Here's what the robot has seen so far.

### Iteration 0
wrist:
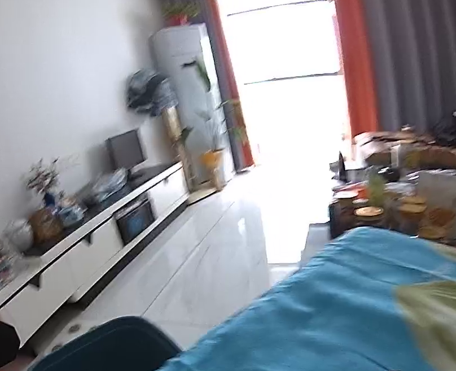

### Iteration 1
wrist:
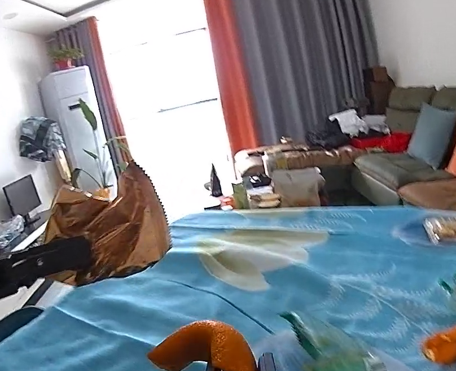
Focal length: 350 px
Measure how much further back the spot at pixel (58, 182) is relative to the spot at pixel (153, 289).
Approximately 3.00m.
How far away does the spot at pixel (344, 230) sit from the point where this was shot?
About 0.40m from the camera.
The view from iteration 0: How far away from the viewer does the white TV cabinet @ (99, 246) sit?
Looks like 2.03m.
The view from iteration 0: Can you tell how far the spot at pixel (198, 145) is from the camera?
It's about 3.63m away.
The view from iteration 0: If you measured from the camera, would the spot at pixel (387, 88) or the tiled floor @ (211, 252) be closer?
Looks like the tiled floor @ (211, 252).
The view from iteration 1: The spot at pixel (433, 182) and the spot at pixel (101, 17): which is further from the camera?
the spot at pixel (101, 17)
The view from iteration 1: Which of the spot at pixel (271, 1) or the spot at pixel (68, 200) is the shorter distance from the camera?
The spot at pixel (68, 200) is closest.
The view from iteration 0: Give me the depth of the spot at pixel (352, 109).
Depth: 3.53m.
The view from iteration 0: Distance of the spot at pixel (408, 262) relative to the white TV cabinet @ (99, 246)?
Approximately 1.98m.
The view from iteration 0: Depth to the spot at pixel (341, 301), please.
Roughly 0.29m from the viewpoint.
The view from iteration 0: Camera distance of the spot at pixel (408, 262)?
It's roughly 0.34m from the lens.
